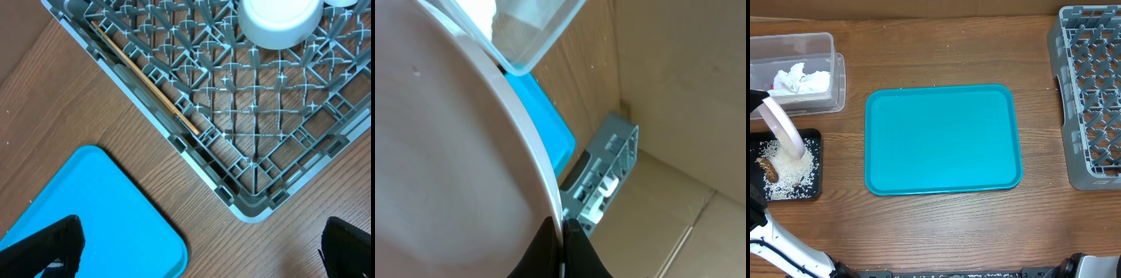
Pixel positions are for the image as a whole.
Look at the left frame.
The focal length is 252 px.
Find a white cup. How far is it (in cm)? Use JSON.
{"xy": [279, 18], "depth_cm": 31.3}
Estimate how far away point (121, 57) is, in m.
0.452
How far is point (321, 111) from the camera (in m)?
0.384
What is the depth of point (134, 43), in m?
0.419
